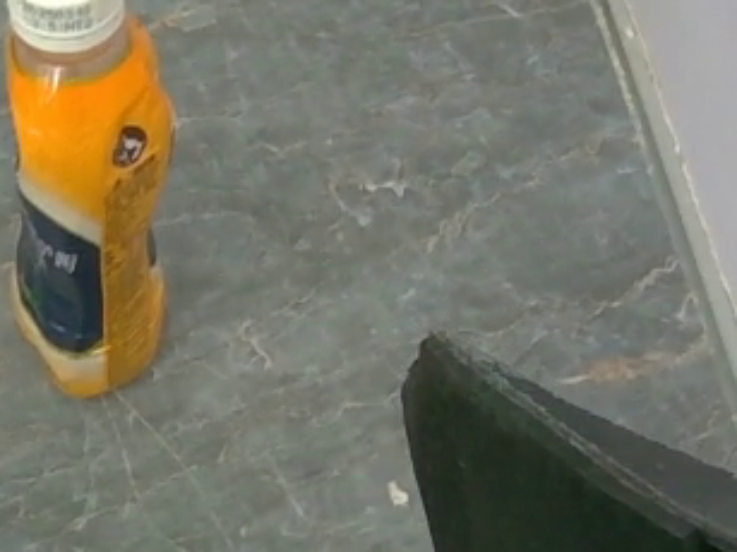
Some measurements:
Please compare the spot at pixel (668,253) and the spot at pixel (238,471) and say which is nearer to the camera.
spot at pixel (238,471)
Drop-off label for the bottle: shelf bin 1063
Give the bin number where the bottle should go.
Bin 1063
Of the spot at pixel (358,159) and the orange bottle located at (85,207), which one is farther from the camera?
spot at pixel (358,159)
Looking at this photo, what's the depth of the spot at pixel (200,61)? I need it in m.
0.519
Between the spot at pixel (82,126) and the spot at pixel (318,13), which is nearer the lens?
spot at pixel (82,126)
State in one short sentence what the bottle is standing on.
The bottle is standing on a grey, marble-patterned surface.
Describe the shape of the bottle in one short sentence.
It is a tall, rounded bottle that narrows at the waist.
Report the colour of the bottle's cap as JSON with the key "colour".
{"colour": "white"}
